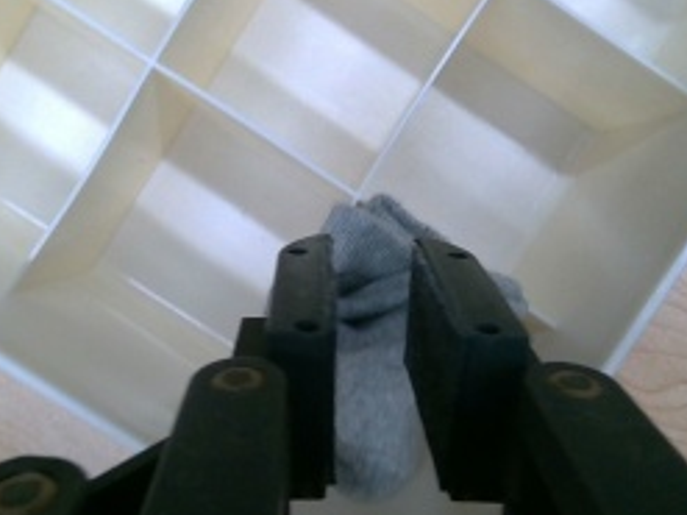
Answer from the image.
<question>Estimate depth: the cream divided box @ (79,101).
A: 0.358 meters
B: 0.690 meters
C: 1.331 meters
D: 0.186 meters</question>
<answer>D</answer>
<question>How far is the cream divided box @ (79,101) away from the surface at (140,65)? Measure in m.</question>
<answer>0.022 meters</answer>
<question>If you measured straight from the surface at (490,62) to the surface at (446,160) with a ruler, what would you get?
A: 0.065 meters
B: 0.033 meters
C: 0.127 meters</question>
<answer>B</answer>
